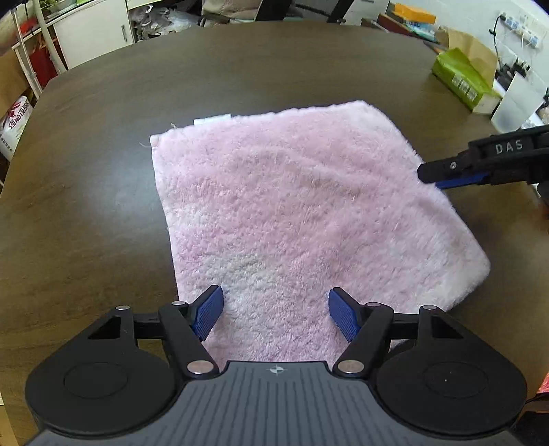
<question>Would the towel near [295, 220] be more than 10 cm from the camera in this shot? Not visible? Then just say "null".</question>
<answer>Yes.</answer>
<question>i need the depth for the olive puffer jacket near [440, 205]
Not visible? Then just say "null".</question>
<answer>null</answer>
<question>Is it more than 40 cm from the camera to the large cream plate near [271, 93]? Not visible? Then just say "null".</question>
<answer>null</answer>
